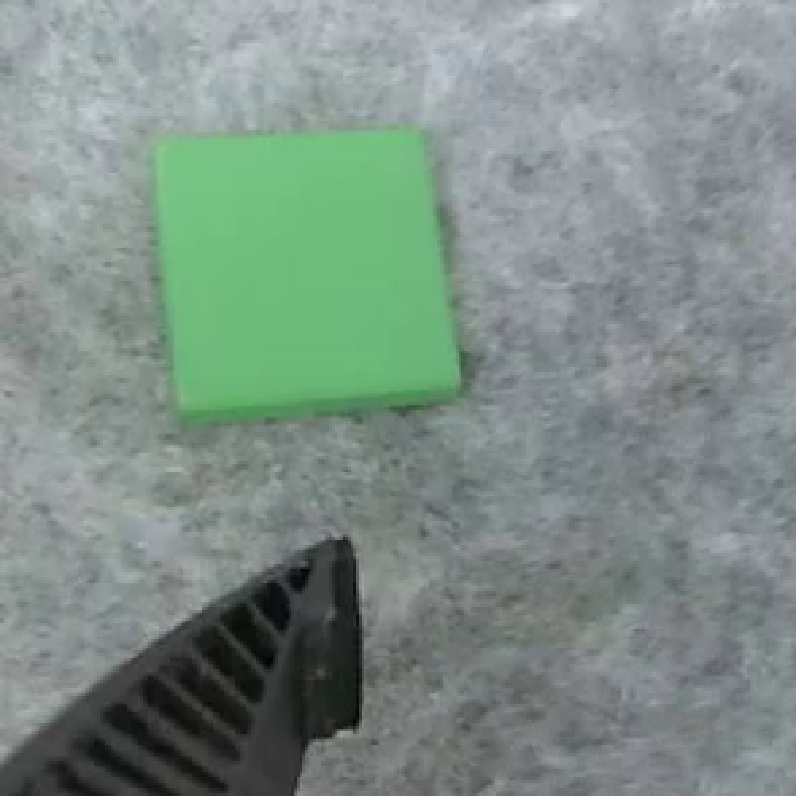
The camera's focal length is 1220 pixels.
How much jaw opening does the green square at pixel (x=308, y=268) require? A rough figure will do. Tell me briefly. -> I'd say 4 centimeters.
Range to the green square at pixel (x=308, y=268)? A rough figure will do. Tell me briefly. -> The camera is 15 centimeters from the green square at pixel (x=308, y=268).
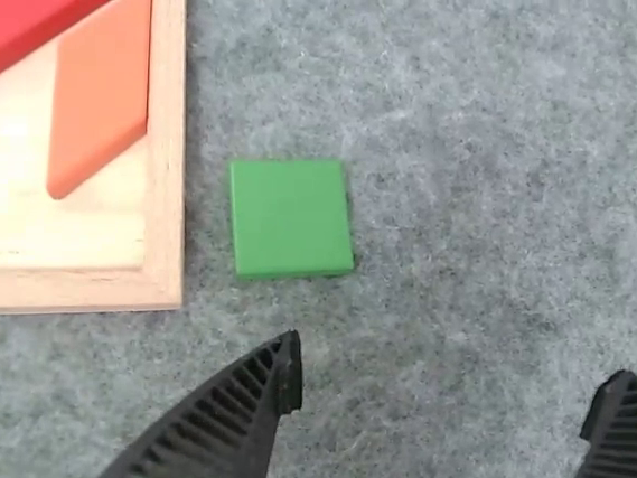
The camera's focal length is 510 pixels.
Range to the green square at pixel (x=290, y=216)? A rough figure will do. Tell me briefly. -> The camera is 16 centimeters from the green square at pixel (x=290, y=216).
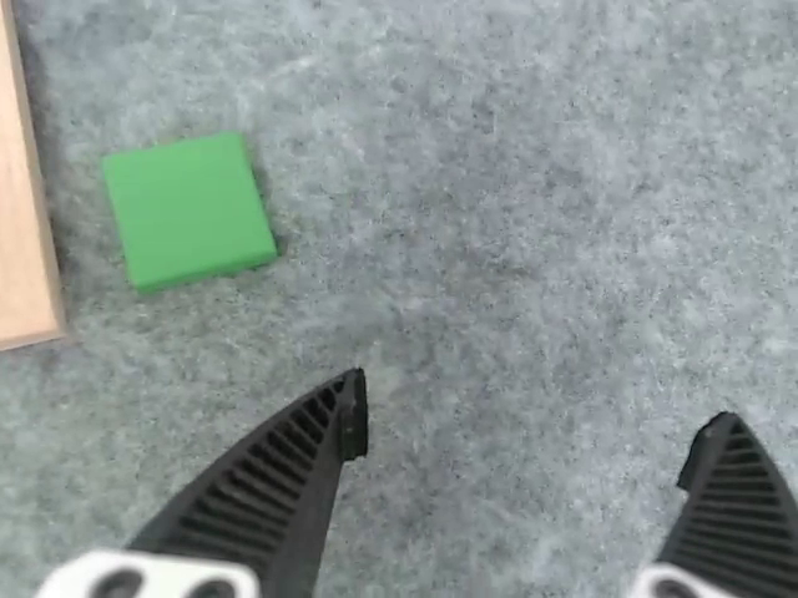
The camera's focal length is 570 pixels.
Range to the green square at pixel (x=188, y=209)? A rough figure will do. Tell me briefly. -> The camera is 15 centimeters from the green square at pixel (x=188, y=209).
